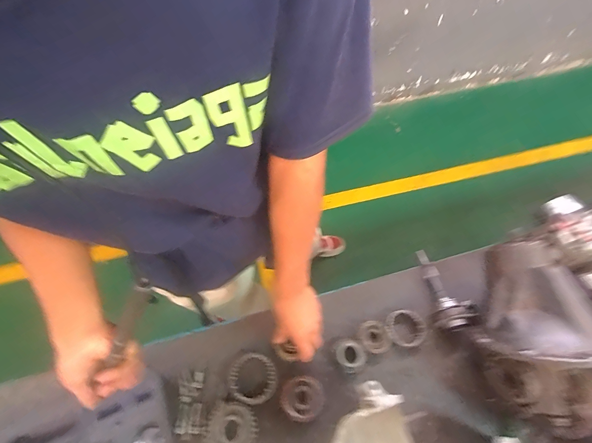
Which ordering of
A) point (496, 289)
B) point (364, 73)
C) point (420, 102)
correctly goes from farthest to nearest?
point (420, 102)
point (496, 289)
point (364, 73)

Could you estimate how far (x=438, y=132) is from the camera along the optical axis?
2.029 meters

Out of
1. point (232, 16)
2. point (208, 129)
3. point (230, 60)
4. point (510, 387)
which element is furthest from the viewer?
point (510, 387)

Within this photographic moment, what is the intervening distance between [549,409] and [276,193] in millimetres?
471

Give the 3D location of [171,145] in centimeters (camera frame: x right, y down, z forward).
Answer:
(-10.8, -6.6, 24.1)

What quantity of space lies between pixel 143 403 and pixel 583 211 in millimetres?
888

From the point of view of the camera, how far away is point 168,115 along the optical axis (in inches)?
8.71

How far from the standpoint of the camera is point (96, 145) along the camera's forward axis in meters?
0.216

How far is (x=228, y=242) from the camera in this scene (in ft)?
1.499

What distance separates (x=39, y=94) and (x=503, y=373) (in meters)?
0.644

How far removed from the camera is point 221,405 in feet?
1.593

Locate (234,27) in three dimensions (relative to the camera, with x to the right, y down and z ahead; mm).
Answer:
(-41, -131, 189)

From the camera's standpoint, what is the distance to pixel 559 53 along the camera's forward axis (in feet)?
5.915

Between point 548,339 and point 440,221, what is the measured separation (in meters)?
1.144

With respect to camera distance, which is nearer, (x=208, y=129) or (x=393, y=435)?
(x=208, y=129)

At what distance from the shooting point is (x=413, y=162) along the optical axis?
2.061 metres

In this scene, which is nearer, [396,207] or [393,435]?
[393,435]

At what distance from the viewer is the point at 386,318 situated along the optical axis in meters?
0.554

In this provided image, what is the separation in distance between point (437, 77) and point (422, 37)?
1.042 feet

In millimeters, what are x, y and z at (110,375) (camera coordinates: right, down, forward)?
(-239, 199, 359)

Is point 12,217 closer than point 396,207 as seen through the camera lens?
Yes

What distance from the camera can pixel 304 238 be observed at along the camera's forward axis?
0.382 m

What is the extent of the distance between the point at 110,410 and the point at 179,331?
15.6 centimetres
